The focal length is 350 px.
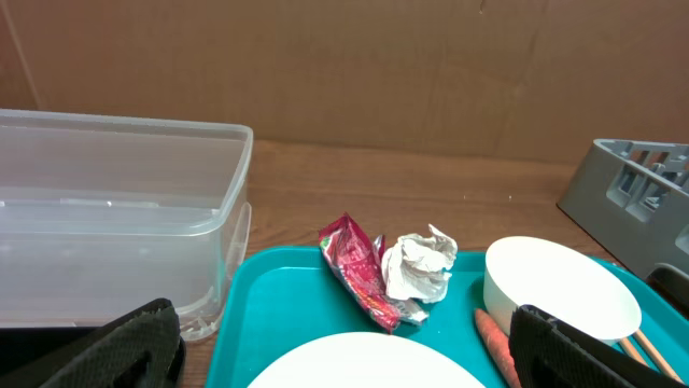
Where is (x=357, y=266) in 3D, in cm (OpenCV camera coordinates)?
(1.1, 6.5, 31.7)

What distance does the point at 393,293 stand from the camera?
0.968 feet

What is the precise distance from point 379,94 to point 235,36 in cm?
24.4

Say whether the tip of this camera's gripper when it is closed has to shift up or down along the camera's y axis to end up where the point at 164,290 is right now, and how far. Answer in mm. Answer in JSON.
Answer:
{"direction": "down", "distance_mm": 33}

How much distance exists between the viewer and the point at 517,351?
92mm

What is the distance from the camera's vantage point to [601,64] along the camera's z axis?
22.75 inches

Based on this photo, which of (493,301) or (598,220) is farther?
(598,220)

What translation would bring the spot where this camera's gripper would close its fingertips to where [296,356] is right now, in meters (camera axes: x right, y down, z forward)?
(-0.033, 0.076, 0.142)

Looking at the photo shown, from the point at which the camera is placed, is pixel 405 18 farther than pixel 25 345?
Yes

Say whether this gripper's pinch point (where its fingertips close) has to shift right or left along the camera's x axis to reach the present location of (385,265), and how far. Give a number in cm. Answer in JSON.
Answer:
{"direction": "right", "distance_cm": 3.6}

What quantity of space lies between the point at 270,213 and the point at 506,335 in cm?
27.9

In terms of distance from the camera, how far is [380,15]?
527 millimetres

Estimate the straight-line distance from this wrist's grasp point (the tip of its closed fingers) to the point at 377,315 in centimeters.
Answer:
18.3

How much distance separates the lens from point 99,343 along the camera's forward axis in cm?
6.7

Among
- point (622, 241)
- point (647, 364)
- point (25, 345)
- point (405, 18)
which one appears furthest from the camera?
point (405, 18)

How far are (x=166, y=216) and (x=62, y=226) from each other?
7.20 inches

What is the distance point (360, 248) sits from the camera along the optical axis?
0.332 meters

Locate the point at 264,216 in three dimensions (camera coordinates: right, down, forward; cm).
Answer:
(-9.8, 2.5, 41.9)

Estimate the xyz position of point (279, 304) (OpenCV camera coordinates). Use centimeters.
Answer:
(-5.7, 9.4, 30.2)

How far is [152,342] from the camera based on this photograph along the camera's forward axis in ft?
0.273

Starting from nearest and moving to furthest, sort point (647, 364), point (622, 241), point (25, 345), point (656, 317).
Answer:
point (25, 345) → point (647, 364) → point (656, 317) → point (622, 241)

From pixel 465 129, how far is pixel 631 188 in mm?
270

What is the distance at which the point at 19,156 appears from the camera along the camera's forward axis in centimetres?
36.3

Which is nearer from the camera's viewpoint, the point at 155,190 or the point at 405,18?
the point at 155,190

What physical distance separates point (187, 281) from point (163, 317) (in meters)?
0.169

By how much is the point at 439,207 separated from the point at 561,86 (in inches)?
13.18

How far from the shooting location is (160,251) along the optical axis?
22.3cm
